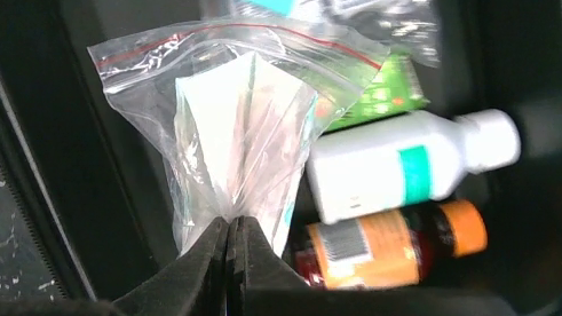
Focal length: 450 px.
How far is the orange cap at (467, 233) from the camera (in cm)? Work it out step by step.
Physical size ≈ 2.8 cm
Edges: (457, 201), (473, 252)
Size in pixels = √((473 − 457)² + (252 − 201)²) = 53 px
Distance = focal length × physical size / size in pixels = 450 × 2.8 / 53 = 23.8 cm
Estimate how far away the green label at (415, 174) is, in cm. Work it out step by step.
Physical size ≈ 2.8 cm
Edges: (413, 147), (418, 202)
Size in pixels = √((418 − 413)² + (202 − 147)²) = 55 px
Distance = focal length × physical size / size in pixels = 450 × 2.8 / 55 = 22.9 cm
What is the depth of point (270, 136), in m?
0.14
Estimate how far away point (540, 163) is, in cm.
20.6
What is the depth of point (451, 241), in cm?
23.5
